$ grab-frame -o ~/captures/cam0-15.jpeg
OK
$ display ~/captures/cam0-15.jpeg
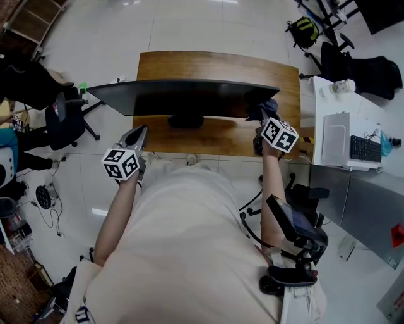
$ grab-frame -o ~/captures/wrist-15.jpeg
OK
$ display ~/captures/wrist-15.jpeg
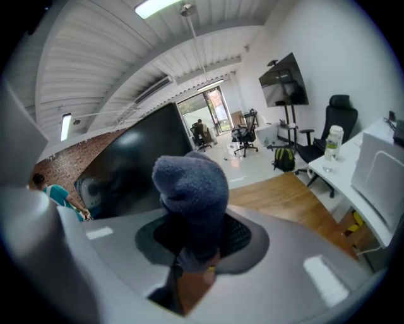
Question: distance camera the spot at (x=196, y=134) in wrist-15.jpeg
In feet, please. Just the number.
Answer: 11.3

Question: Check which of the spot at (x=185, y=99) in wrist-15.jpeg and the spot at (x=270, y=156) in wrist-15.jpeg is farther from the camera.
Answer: spot at (x=185, y=99) in wrist-15.jpeg

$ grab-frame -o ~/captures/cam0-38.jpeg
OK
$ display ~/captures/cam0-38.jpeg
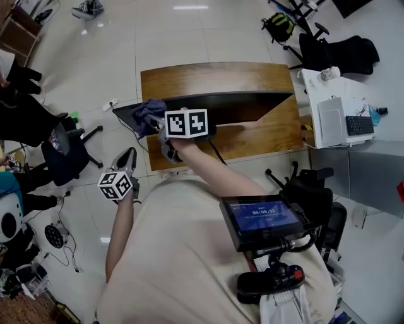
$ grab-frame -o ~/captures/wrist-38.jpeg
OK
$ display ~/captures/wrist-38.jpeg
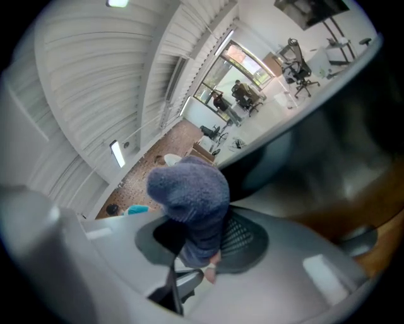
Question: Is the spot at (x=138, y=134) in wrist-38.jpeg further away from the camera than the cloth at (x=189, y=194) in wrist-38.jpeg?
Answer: yep

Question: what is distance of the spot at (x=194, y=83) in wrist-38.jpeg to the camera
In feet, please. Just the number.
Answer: 12.9

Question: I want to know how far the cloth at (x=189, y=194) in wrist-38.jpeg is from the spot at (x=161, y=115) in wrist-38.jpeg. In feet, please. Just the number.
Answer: 13.9

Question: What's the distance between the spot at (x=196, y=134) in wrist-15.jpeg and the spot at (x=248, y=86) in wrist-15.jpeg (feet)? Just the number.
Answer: 8.6

